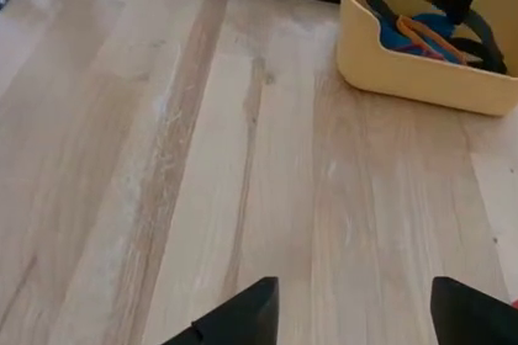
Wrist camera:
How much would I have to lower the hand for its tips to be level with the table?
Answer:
13.2 centimeters
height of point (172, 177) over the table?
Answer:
0.0 centimeters
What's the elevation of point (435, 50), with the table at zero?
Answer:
3.1 centimeters
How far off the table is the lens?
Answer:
22.9 centimeters
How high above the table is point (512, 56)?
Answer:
2.3 centimeters
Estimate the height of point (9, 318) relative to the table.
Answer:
0.0 centimeters
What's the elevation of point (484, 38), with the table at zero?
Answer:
3.4 centimeters
